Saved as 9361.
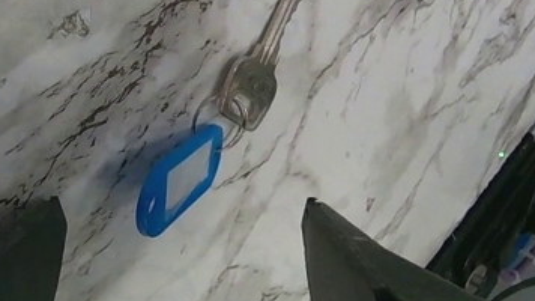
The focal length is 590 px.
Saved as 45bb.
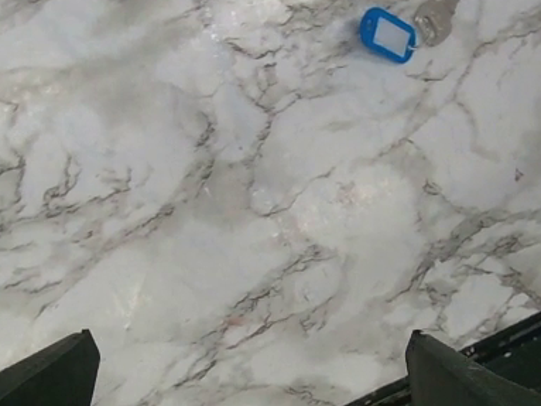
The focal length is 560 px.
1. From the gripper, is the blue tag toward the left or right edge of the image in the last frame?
Right
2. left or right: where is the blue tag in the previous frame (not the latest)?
Left
